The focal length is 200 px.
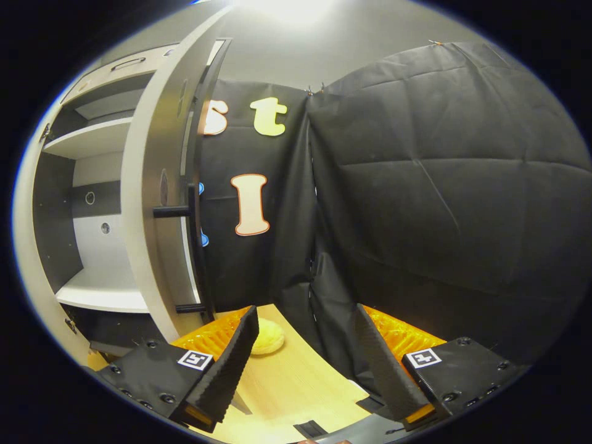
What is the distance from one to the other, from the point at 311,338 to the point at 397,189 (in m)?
0.93

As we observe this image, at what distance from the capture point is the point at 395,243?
1.818 feet

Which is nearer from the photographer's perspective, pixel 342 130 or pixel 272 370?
pixel 272 370

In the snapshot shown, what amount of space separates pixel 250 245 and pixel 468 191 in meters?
0.81

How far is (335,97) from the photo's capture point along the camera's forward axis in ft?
2.39

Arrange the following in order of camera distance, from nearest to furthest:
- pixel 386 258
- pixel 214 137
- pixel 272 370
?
pixel 272 370 < pixel 386 258 < pixel 214 137

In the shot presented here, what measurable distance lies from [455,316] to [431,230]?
0.30 meters

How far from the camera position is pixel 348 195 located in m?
0.73

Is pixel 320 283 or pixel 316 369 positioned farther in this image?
pixel 320 283

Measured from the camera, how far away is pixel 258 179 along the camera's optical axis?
2.683 ft

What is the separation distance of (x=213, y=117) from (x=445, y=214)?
3.028 feet

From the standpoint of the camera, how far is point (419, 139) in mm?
437

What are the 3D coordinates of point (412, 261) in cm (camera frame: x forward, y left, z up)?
(50.1, -34.3, -13.2)

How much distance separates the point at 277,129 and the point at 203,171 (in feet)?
1.38

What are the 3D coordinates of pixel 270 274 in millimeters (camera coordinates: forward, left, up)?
(905, 124, -284)

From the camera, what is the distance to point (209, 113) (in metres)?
0.67

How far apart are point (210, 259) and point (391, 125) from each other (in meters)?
0.86

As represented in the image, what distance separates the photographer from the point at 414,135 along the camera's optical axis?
0.45 metres

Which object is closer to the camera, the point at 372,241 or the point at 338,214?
the point at 372,241

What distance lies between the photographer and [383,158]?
555mm

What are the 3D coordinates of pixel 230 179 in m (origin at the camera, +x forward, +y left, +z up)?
(0.756, 0.265, 0.198)

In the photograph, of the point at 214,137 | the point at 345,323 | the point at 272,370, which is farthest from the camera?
the point at 345,323

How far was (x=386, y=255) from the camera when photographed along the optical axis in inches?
23.47
